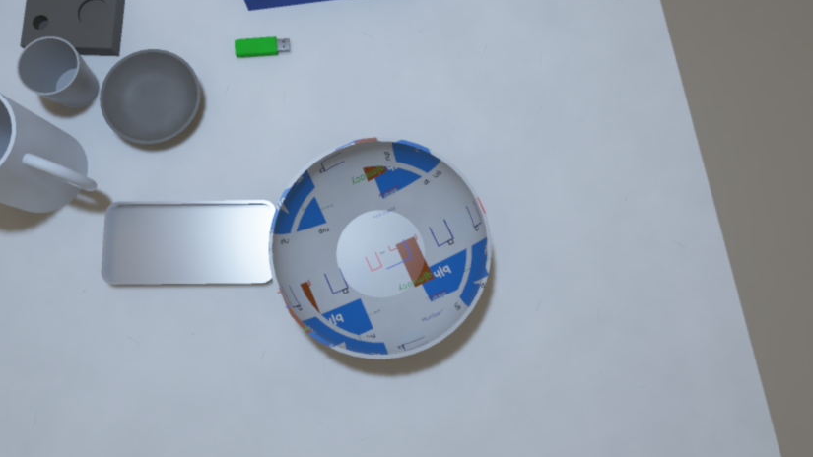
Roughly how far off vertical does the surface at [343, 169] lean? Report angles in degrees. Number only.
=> 35
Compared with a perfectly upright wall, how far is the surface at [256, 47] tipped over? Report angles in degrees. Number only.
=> 88
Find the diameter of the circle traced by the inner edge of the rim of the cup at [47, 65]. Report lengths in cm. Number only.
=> 5.0
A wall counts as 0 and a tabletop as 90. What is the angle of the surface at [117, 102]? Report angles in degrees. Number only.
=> 50
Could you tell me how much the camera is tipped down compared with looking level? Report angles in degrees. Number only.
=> 81
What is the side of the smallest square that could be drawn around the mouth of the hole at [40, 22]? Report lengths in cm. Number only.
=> 1.5
